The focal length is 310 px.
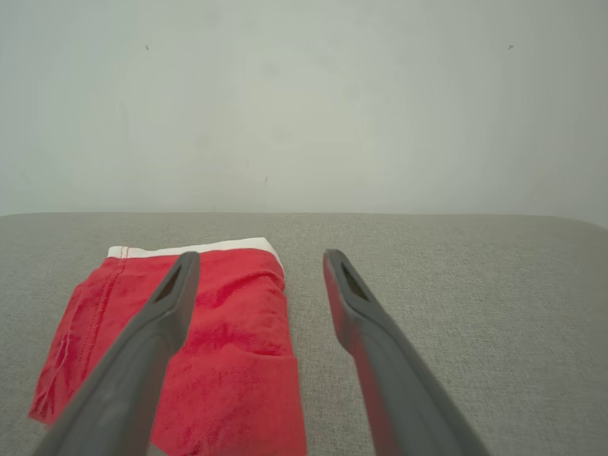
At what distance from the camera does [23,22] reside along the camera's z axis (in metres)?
0.487

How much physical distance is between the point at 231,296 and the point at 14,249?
1.253 ft

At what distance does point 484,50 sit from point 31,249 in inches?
27.38

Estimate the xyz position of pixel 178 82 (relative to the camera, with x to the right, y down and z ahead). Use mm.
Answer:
(-219, -256, 519)

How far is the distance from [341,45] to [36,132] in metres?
0.635

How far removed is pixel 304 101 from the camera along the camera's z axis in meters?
0.520

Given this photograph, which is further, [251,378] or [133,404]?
[251,378]

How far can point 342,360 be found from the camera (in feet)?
0.761

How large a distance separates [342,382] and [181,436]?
0.109m

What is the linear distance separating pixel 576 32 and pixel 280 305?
559 mm

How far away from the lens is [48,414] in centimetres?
16.1

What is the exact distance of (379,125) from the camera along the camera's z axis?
0.530 m

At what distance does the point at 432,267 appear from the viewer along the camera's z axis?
32.8cm

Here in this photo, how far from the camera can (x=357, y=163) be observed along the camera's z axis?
22.23 inches

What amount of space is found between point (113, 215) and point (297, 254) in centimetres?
33.5

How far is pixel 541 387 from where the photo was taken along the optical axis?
21.8 cm

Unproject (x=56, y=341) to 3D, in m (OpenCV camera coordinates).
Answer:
(-0.159, 0.074, 0.182)

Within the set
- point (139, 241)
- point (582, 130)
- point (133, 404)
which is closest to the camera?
point (133, 404)

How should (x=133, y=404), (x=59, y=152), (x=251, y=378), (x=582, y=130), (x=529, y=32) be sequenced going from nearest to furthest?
(x=133, y=404), (x=251, y=378), (x=529, y=32), (x=582, y=130), (x=59, y=152)

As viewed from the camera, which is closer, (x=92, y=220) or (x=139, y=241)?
(x=139, y=241)

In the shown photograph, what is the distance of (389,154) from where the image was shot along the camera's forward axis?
1.811ft

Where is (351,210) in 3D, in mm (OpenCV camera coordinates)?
(91, -34, 613)

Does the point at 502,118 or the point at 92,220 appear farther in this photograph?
the point at 502,118
